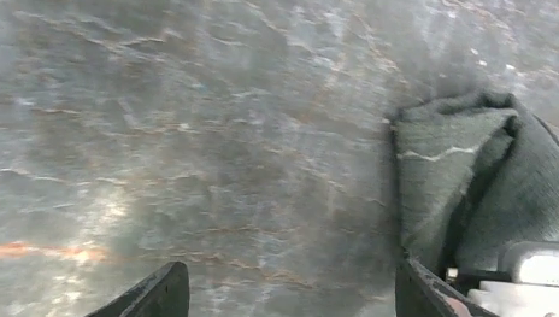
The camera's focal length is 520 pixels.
does pixel (476, 244) exceed 0.7 meters in distance from the camera
Write 1 for yes and 0 for no. 0
Out of pixel (146, 310) and pixel (154, 99), which one is the farther away? Pixel (154, 99).
Guess how far pixel (243, 265) is from the lens. 0.257 meters.
Give the depth of pixel (477, 175) relative to the camera. 0.294 meters.
At what distance from the camera does pixel (358, 177) appear? 0.285 meters.
Taking depth into account, what's the distance between pixel (146, 310) and pixel (358, 177)? 0.193 meters.
